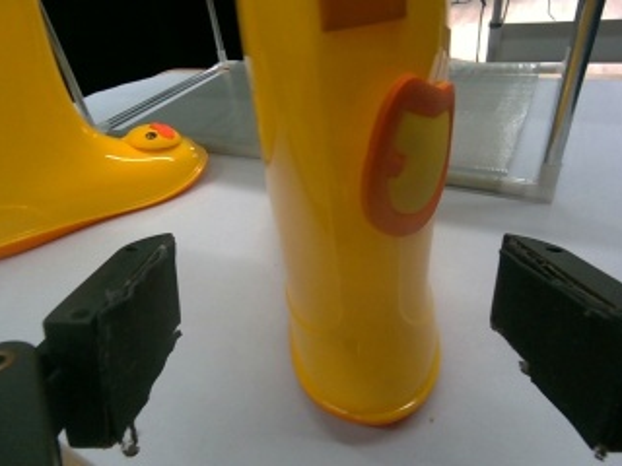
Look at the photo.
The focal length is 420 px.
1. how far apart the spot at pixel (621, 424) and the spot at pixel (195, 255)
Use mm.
approx. 257 millimetres
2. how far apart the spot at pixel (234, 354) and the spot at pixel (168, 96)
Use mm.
approx. 463 millimetres
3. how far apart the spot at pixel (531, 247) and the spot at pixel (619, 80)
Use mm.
approx. 452 millimetres
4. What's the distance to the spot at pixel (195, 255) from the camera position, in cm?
approx. 29.2 centimetres
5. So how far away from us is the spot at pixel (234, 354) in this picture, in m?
approx. 0.222 metres
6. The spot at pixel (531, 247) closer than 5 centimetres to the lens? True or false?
false
